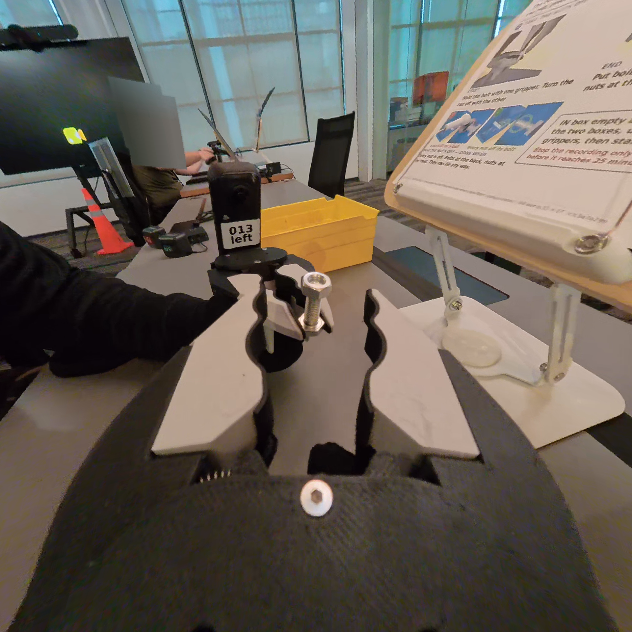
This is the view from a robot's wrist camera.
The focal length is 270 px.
The distance from the camera to pixel (411, 27) is 405 cm.
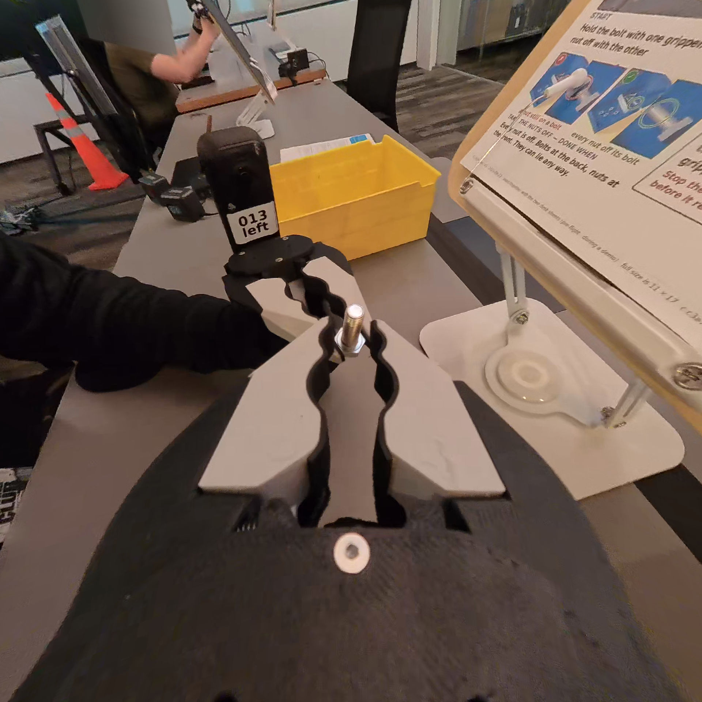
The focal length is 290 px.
The distance from the camera to pixel (313, 100) is 124 cm.
